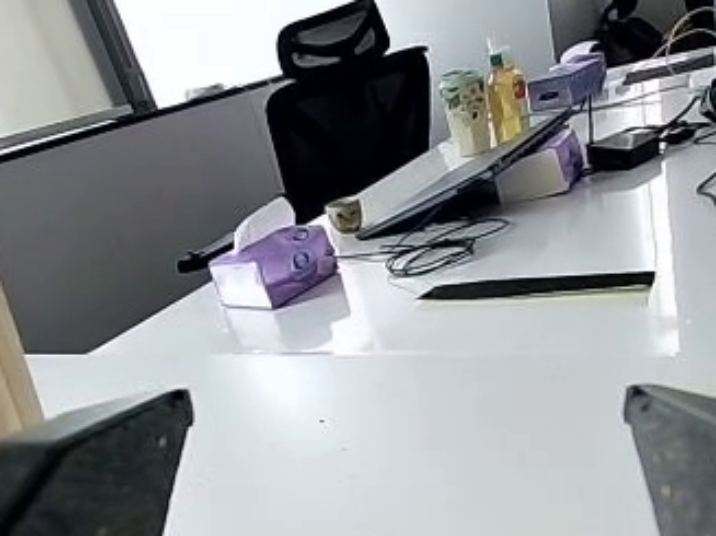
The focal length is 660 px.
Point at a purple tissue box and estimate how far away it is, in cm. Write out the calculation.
Pixel: (279, 268)
Opposite edges: (220, 297), (329, 245)
Apparent span = sqrt((329 - 220)^2 + (297 - 245)^2) = 121 px
True span ≈ 14.2 cm
Distance = focal length * true span / apparent span = 660 * 14.2 / 121 = 77.5 cm
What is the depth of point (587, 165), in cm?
92.8
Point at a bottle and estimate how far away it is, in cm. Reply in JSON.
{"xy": [509, 82], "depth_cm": 113.5}
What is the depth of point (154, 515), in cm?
9.1
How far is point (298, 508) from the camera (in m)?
0.398
